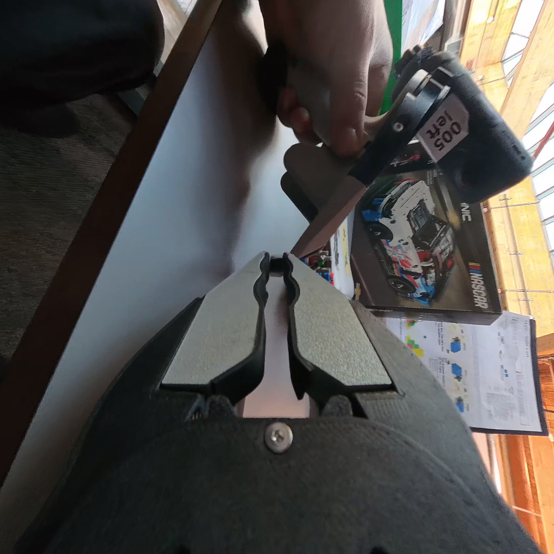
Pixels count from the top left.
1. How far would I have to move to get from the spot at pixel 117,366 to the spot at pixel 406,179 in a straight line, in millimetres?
711
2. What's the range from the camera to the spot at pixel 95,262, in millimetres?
85
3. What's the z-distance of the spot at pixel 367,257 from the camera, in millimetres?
547
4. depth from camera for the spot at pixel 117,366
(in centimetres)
8.9
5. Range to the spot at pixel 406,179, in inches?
23.7
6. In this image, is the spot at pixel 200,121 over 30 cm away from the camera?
no
